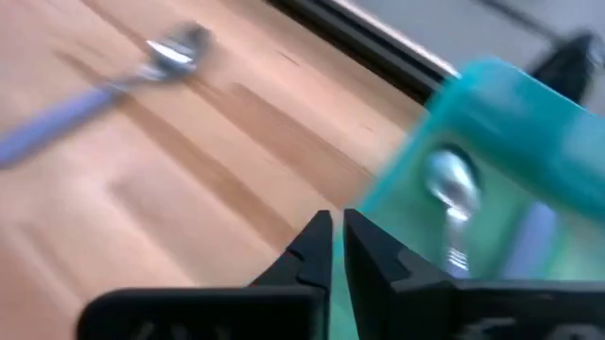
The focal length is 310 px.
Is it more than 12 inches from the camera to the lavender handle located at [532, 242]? No.
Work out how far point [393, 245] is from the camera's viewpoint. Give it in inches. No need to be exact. The depth is 3 inches.
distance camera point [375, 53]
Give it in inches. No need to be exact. Close to 9 inches.
